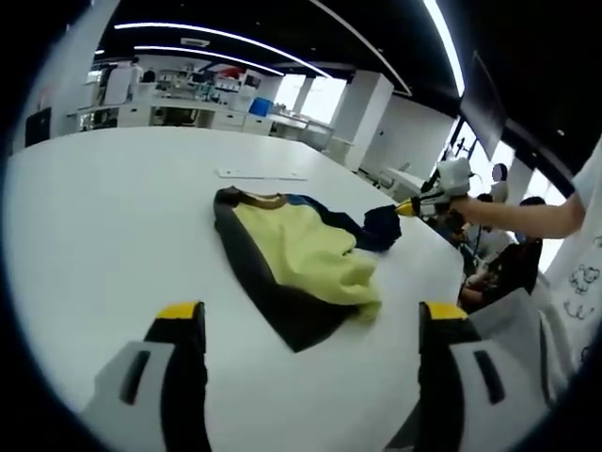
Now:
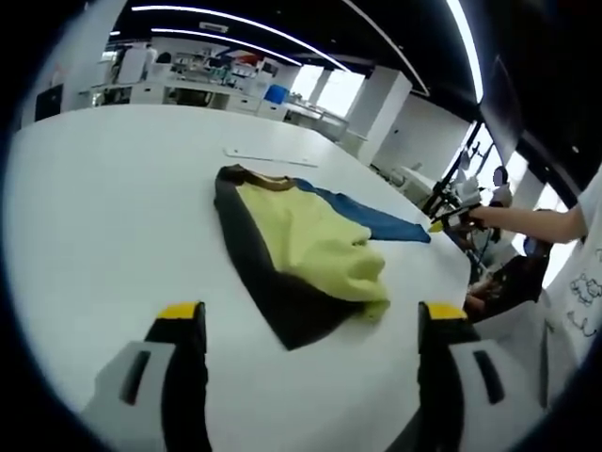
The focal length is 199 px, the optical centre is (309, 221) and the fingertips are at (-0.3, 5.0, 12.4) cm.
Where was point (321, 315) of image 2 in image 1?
[322, 319]
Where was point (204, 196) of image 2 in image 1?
[204, 219]
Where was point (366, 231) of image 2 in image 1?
[352, 239]
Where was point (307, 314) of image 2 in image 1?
[309, 319]
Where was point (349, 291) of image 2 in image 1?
[343, 296]
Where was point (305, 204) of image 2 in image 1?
[297, 219]
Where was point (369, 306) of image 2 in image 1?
[363, 308]
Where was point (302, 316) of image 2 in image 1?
[304, 322]
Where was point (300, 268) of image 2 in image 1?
[298, 279]
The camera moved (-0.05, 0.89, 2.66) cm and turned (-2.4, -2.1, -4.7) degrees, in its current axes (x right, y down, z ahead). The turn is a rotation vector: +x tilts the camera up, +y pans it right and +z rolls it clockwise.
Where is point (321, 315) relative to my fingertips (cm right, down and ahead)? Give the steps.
Same point in image 1: (322, 319)
Lens distortion: small
Corrected for the turn = (322, 319) rotated by (2.4, 2.1, 4.7) degrees = (321, 310)
Shift in y = 310 - 315 = -5 px, too small to triangulate
Depth by eye ≈ 19.7 cm
Right of the camera ≈ 1.2 cm
Down from the camera ≈ 10.2 cm
From the fingertips = (right, down, depth) - fingertips = (1.2, 10.2, 19.7) - (-0.3, 5.0, 12.4) = (1.5, 5.2, 7.3) cm
Between the fingers? no
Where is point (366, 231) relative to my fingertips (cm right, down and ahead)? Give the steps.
Same point in image 1: (352, 239)
Lens distortion: small
Corrected for the turn = (352, 239) rotated by (2.4, 2.1, 4.7) degrees = (358, 235)
Shift in x = 358 - 366 = -8 px, too small to triangulate
Depth by eye ≈ 35.5 cm
Right of the camera ≈ 10.4 cm
Down from the camera ≈ 1.8 cm
From the fingertips = (right, down, depth) - fingertips = (10.4, 1.8, 35.5) - (-0.3, 5.0, 12.4) = (10.7, -3.2, 23.1) cm
Between the fingers? no
